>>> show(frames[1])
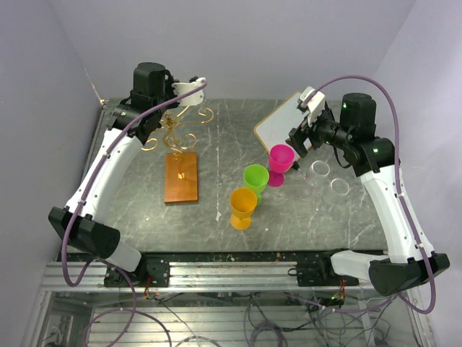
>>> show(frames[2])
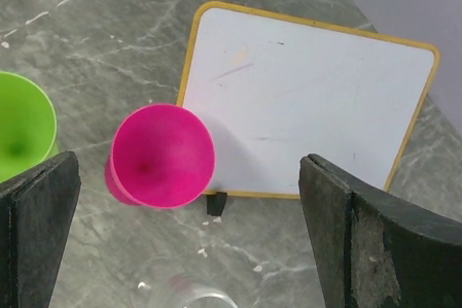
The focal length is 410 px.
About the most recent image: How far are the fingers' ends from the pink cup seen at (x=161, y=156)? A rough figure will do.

266 mm.

